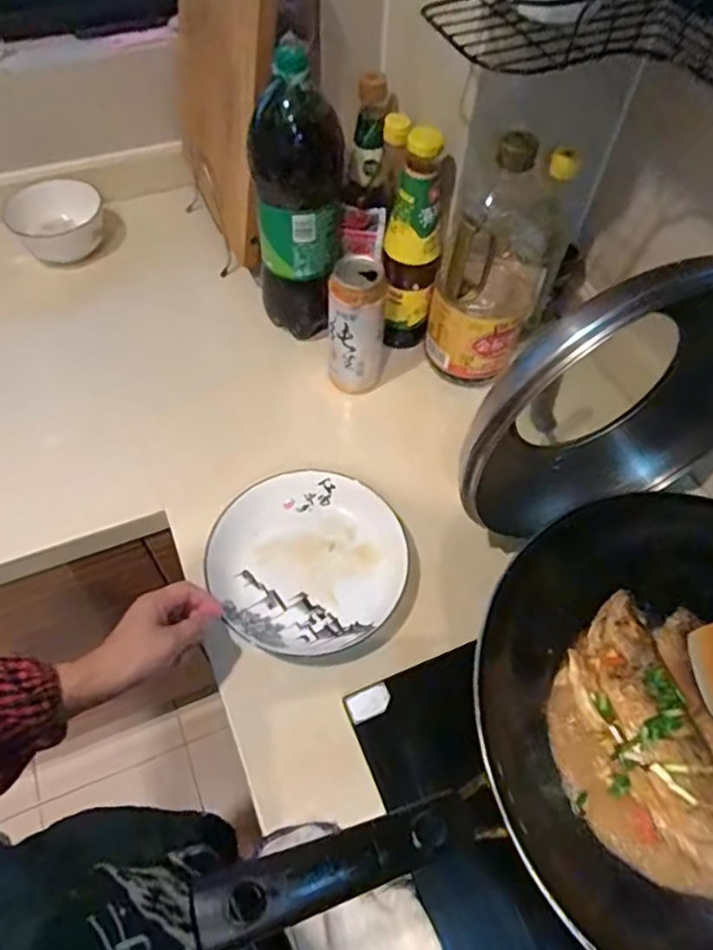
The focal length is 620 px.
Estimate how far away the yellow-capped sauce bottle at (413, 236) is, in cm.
73.6
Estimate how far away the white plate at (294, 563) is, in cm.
64.0
